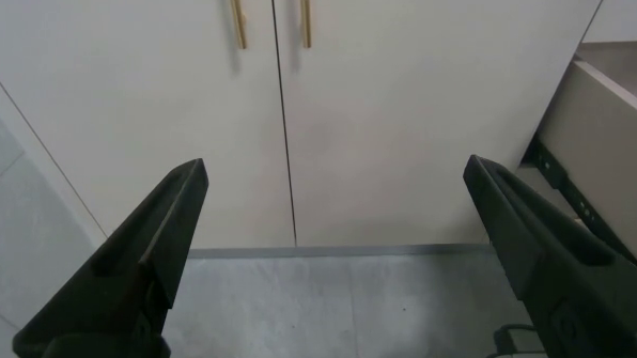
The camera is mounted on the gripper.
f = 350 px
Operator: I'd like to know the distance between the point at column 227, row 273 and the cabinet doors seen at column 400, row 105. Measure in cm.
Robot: 53.1 centimetres
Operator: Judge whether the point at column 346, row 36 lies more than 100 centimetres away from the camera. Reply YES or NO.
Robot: NO
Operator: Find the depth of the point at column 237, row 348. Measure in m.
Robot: 0.670 metres
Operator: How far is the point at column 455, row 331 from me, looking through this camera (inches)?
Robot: 27.2 inches
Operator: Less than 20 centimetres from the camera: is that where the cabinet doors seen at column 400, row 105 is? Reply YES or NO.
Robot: NO
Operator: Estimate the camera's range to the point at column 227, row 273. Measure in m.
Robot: 0.785 metres
